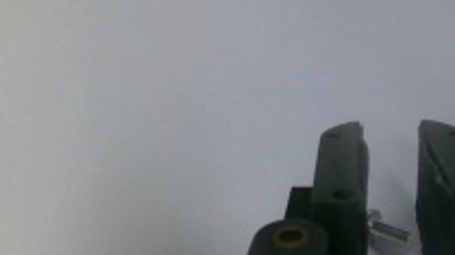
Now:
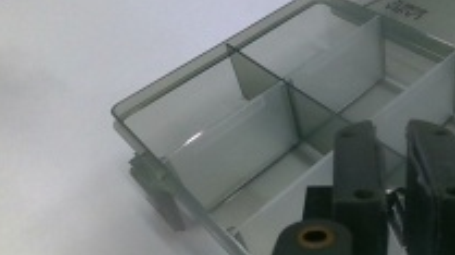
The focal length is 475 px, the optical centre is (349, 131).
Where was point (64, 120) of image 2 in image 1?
out of view
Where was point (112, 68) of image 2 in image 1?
out of view
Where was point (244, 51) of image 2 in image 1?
out of view
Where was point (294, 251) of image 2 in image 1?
on the gripper
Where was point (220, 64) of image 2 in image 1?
out of view
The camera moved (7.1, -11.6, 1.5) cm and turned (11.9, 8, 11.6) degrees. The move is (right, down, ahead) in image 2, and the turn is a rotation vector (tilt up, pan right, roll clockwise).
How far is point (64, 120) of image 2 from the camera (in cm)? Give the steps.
Match in image 1: out of view, so can't triangulate
Estimated depth ≈ 27.6 cm
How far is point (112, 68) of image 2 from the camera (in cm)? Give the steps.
Match in image 1: out of view, so can't triangulate
Estimated depth ≈ 30.7 cm
